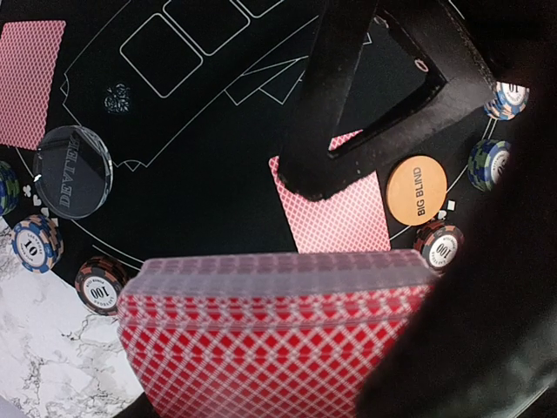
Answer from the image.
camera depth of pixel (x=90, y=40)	131 mm
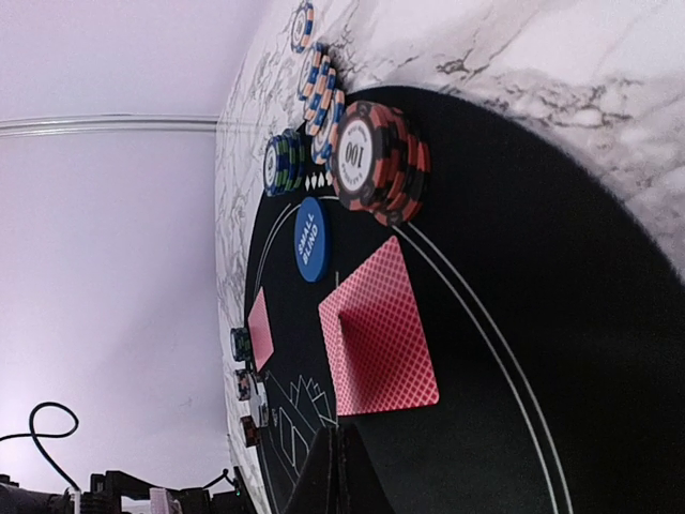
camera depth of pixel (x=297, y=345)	247 mm
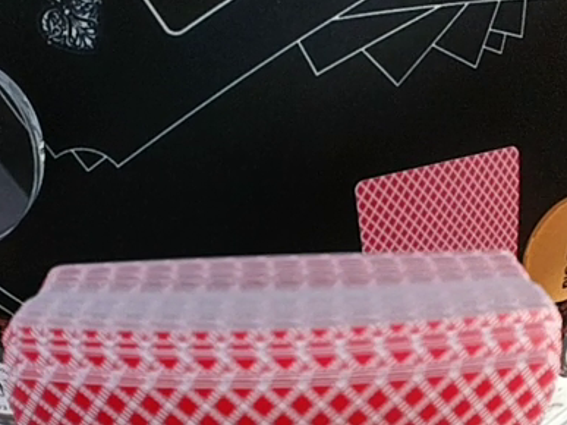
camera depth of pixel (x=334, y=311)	50 mm
